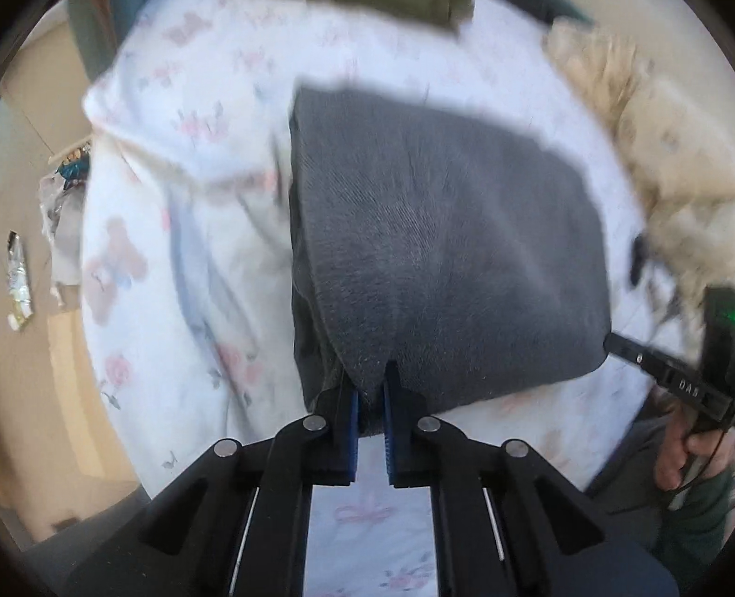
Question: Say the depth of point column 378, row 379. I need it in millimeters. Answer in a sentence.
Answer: The z-distance from the camera to point column 378, row 379 is 101 millimeters.

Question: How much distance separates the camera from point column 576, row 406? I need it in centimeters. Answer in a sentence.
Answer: In this image, the depth of point column 576, row 406 is roughly 25.7 centimeters.

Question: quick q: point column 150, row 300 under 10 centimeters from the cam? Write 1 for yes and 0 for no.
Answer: 0

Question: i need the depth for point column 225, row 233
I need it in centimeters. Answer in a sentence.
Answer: Along the camera's viewing axis, point column 225, row 233 is 17.3 centimeters out.

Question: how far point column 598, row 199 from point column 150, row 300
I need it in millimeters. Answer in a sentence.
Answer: The actual distance between point column 598, row 199 and point column 150, row 300 is close to 597 millimeters.

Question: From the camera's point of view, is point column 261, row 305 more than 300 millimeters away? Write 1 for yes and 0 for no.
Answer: 0

